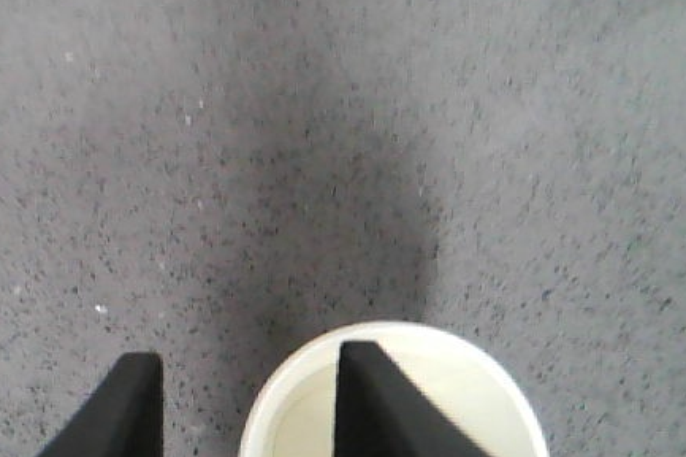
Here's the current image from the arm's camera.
Quick check: fingertips to the cup, along the approach axis, how far? Measure in centimeters. Answer in JSON. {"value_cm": 9.1}
left/right distance from the fingertips to the cup
Measure in centimeters. Answer in JSON. Count right as positive. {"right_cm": 7.5}
